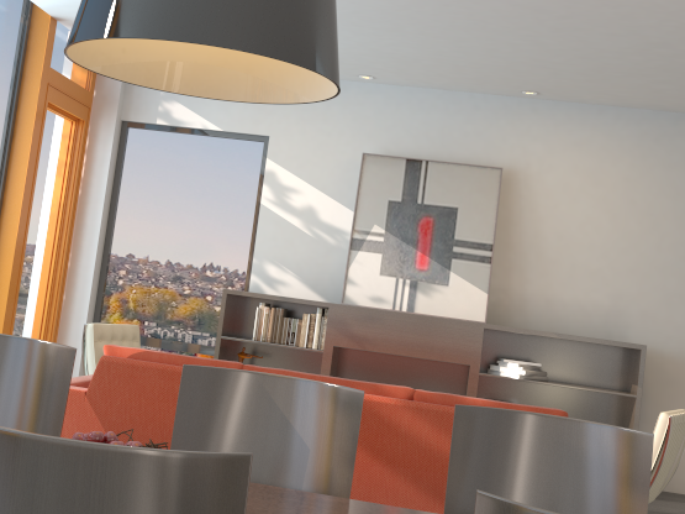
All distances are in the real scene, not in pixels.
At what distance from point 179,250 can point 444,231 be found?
241 cm

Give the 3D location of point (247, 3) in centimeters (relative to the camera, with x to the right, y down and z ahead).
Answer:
(-17, -46, 197)

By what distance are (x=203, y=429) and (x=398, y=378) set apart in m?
6.13

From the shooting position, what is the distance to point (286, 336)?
9.15 m

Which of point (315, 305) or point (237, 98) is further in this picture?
point (315, 305)

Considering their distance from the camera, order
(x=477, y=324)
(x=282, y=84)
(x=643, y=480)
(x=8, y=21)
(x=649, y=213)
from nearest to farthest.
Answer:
(x=282, y=84) < (x=643, y=480) < (x=8, y=21) < (x=477, y=324) < (x=649, y=213)

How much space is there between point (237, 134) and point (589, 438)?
7400mm

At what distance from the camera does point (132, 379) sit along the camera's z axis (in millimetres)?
4873

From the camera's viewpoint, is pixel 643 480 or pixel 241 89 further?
pixel 643 480

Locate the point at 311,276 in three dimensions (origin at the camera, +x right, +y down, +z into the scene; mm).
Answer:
(-276, 166, 9706)

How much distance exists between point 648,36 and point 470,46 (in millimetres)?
1318

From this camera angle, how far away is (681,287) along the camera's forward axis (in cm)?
940

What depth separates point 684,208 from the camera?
9433 millimetres

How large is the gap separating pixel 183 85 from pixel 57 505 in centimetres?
132

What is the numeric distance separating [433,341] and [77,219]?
3420 mm

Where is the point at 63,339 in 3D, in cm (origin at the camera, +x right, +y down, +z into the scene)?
(-251, 74, 976)

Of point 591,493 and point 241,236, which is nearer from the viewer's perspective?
point 591,493

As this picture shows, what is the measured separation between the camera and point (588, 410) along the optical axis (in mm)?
9272

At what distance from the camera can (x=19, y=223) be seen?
8503mm

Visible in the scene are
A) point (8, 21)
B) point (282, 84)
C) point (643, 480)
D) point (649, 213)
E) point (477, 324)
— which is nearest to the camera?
point (282, 84)

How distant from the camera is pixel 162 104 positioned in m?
9.92

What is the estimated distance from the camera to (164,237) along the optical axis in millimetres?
9928

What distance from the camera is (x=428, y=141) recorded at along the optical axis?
967 centimetres
